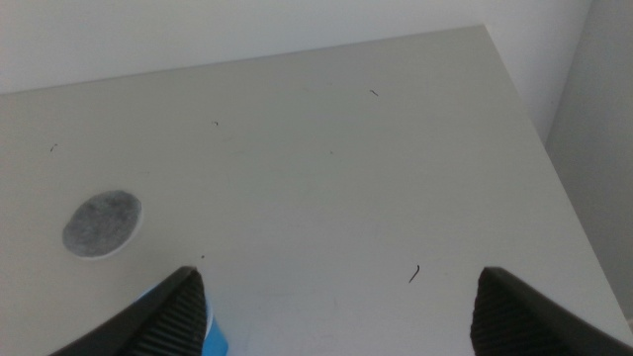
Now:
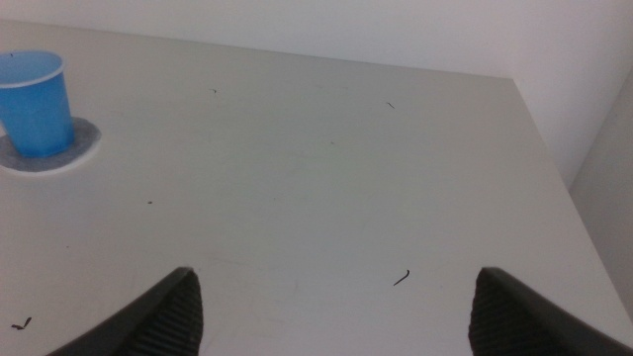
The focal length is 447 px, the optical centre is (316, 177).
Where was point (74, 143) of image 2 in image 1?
[122, 217]
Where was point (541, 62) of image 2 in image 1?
[507, 0]
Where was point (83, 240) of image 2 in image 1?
hidden
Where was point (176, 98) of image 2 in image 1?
[187, 141]
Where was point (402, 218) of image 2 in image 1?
[404, 216]
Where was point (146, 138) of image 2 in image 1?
[178, 194]
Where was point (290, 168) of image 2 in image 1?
[303, 190]
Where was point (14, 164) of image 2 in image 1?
[84, 251]
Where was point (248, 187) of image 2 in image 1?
[274, 220]
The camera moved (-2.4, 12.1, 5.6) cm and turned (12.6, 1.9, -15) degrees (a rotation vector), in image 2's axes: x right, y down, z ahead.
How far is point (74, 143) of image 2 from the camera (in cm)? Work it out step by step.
Match in image 1: (122, 217)
Lens distortion: small
With the camera's turn undone = (122, 217) rotated by (-12.6, -1.9, 15) degrees = (80, 263)
Shift in y = 263 − 143 = 120 px
Pixels from centre = 263 − 177 = 86 px
Depth = (focal length × move down − pixels from centre × move ahead) / shift = (447 × 12.1 − 86 × 5.6) / 120 = (5408.7 − 481.6) / 120 = 4927.1 / 120 = 41.1 cm
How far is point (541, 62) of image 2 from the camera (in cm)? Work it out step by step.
Match in image 1: (507, 0)
Lens distortion: small
With the camera's turn undone = (507, 0) rotated by (-12.6, -1.9, 15) degrees = (506, 156)
Shift in y = 156 − 62 = 94 px
Pixels from centre = 156 − 177 = -21 px
Depth = (focal length × move down − pixels from centre × move ahead) / shift = (447 × 12.1 − (-21) × 5.6) / 94 = (5408.7 − (-117.6)) / 94 = 5526.3 / 94 = 58.8 cm
